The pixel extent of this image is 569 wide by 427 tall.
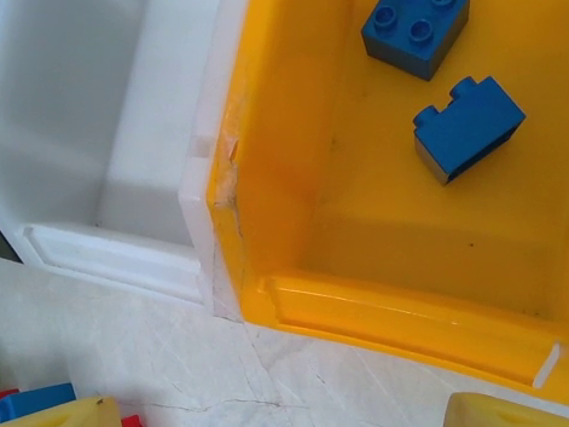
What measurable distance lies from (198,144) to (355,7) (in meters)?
0.115

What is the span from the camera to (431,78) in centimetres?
20.6

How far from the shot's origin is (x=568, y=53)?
7.47 inches

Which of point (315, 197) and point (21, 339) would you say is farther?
point (21, 339)

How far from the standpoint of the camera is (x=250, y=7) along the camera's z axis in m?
0.151

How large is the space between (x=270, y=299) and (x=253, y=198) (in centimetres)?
4.1

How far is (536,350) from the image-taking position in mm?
143

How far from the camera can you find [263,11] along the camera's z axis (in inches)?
5.86

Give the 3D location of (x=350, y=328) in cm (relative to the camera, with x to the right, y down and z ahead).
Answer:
(2.4, 4.1, 16.9)

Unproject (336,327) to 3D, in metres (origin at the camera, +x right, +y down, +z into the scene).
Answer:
(0.019, 0.041, 0.170)

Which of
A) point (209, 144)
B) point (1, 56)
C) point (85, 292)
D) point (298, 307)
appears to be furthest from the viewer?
point (85, 292)

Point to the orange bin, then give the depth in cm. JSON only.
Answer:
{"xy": [277, 174], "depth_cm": 16.5}

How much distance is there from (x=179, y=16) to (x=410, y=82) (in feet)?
0.430

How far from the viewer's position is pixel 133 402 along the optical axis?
0.231m

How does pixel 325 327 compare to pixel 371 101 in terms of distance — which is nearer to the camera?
pixel 325 327

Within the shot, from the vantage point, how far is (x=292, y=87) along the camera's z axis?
16.7cm

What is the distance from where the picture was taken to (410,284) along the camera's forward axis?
0.636ft

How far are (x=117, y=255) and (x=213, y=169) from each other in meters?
0.078
